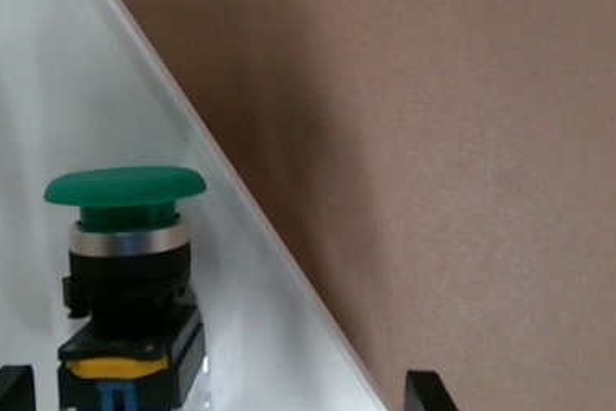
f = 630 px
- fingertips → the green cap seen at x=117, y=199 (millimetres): 57
